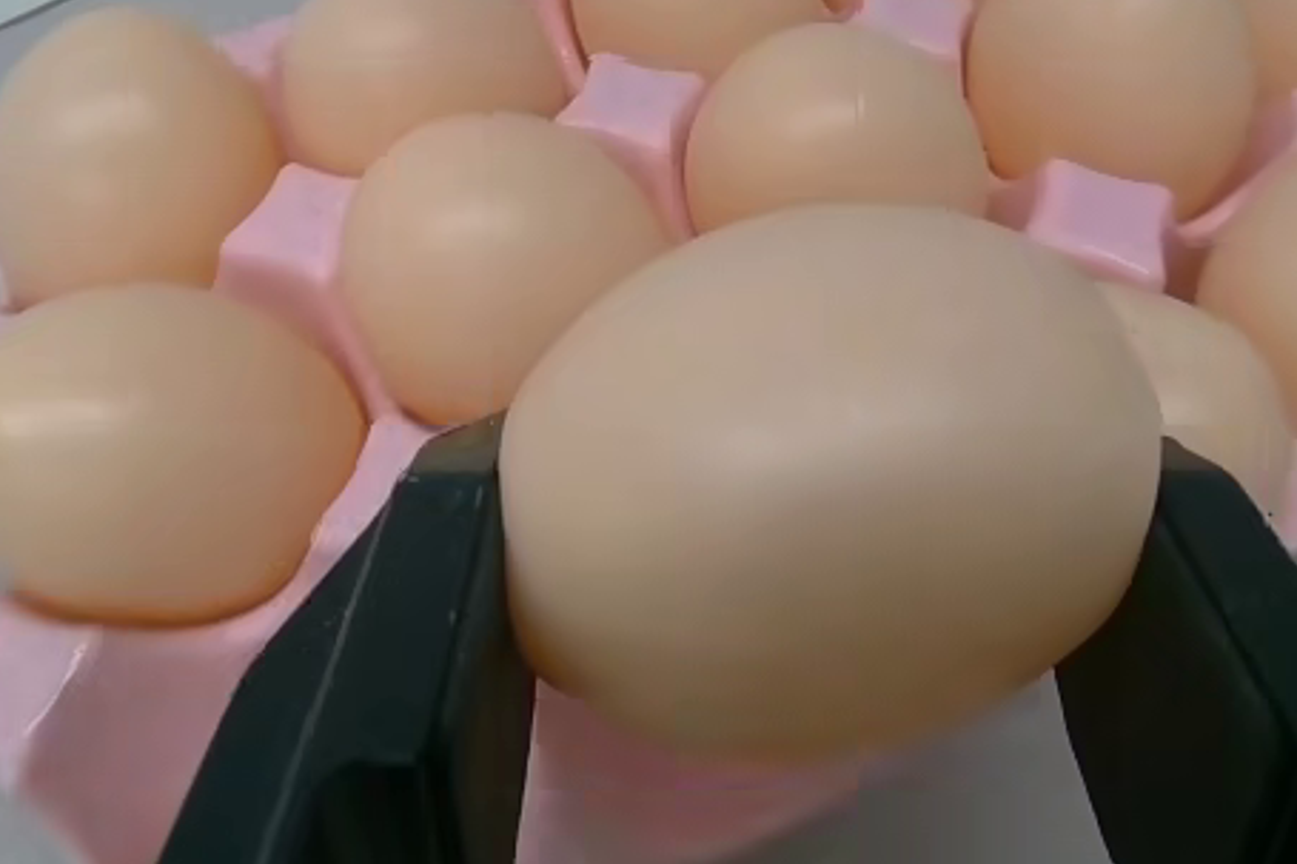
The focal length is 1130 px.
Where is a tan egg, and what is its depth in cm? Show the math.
Position in the image: (141, 449)
Endpoints: (45, 608), (221, 297)
Span in pixels = √((221 - 45)² + (608 - 297)²) = 357 px
True span ≈ 3.7 cm
Depth = focal length · true span / span in pixels = 1130 · 3.7 / 357 = 11.7 cm
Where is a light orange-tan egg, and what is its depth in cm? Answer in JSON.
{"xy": [126, 152], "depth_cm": 14.2}
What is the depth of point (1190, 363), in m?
0.116
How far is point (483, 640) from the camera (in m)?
0.068
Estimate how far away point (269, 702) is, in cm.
6.5
